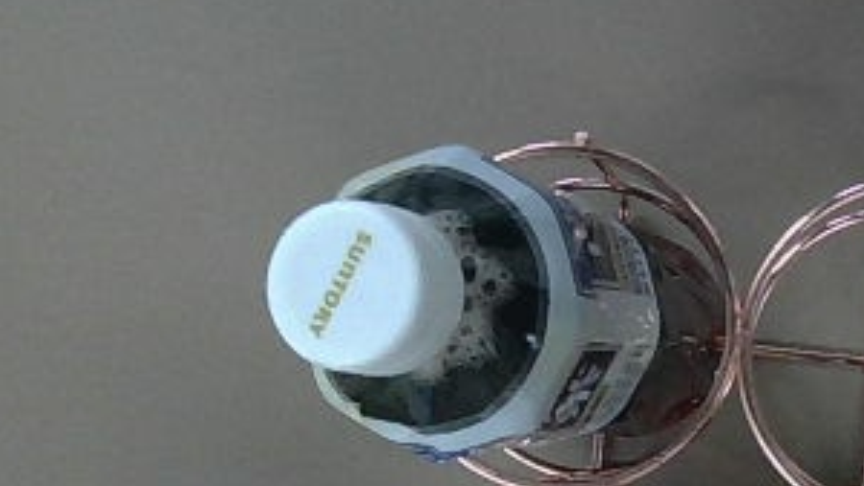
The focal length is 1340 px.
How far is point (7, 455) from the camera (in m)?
0.464
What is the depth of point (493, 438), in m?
0.271
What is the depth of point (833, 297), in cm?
43.1
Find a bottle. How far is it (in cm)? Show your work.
Position in the image: (468, 312)
Endpoints: (430, 456), (547, 193)
Size in the image = sqrt((547 - 430)^2 + (456 - 193)^2) = 288 px
Physical size ≈ 5.8 cm
Depth = focal length * physical size / size in the image = 1340 * 5.8 / 288 = 27.0 cm
